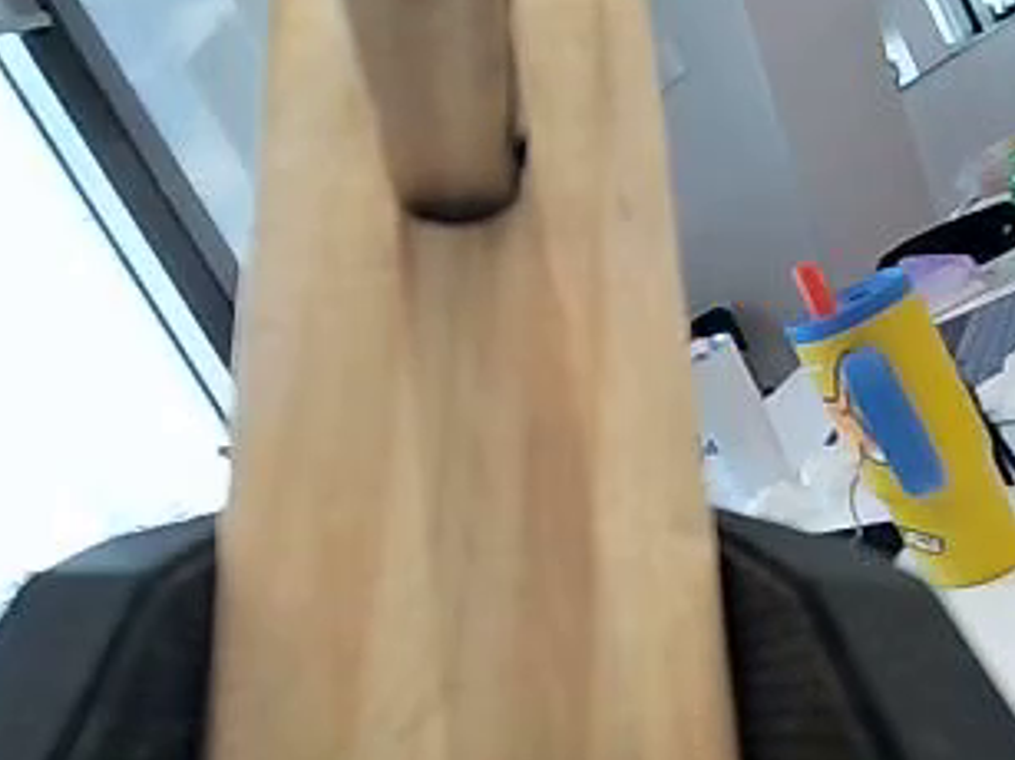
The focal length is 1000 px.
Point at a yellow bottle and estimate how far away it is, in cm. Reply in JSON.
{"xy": [894, 391], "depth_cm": 62.8}
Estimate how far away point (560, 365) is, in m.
0.08
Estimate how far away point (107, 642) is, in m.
0.07
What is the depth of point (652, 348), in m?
0.08
